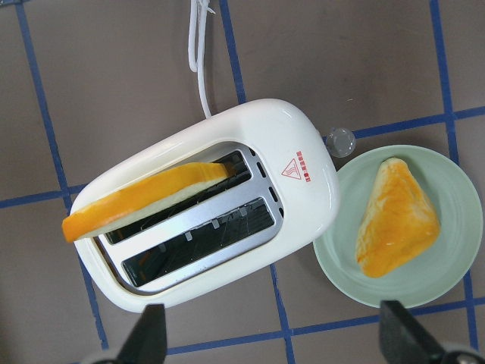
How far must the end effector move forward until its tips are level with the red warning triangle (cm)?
11.9 cm
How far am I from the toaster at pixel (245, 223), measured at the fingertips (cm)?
13.7 cm
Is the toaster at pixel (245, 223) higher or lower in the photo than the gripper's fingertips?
higher
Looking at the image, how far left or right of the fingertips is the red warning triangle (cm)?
right 2.5 cm
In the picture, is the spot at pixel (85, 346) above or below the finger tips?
below
